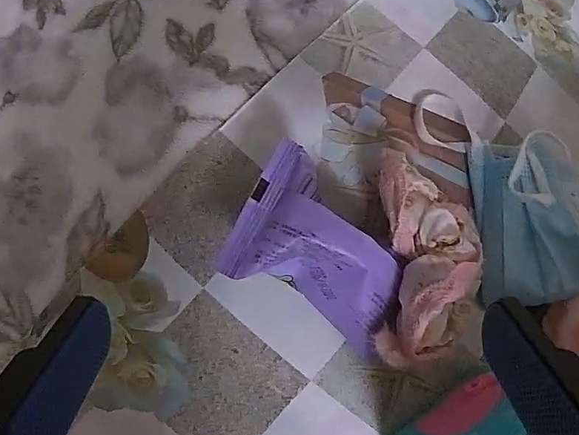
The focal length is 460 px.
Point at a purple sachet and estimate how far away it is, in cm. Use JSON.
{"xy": [285, 237], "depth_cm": 17.4}
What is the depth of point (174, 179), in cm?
21.6
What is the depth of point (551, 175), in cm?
21.4
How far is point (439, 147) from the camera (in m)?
0.241
